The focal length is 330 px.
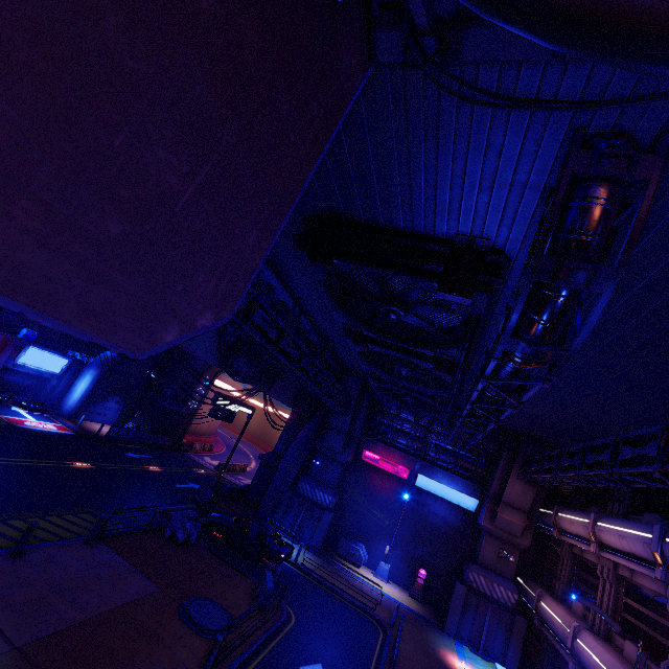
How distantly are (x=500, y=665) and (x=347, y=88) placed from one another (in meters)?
25.4

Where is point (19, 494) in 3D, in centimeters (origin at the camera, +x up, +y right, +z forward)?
(-709, -1393, 1478)

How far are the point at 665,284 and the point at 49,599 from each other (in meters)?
17.6

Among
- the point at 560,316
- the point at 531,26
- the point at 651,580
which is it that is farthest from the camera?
the point at 651,580

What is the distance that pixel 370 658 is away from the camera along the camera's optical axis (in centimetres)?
1455

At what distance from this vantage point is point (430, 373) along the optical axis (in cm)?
1591

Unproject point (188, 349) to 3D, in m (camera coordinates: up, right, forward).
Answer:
(-0.65, -6.29, 14.43)

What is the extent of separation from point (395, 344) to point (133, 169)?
11953 millimetres

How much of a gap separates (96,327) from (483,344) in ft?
40.0

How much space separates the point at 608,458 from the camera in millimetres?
10875

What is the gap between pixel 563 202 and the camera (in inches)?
192

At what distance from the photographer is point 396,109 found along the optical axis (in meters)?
5.59

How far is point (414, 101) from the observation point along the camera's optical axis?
211 inches

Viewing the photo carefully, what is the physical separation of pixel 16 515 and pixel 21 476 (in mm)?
4170

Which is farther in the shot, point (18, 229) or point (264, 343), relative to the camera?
point (264, 343)

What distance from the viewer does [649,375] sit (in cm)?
963

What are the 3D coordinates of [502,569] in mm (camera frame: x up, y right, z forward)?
(-14875, 10635, 21203)

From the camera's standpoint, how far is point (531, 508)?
21.7 metres

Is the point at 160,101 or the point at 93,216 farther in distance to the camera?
the point at 160,101

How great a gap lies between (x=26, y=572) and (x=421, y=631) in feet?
62.9

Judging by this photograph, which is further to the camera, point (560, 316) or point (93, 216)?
point (560, 316)

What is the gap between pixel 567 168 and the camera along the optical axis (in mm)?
4621

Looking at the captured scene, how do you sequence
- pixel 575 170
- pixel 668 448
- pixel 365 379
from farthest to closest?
pixel 365 379 → pixel 668 448 → pixel 575 170
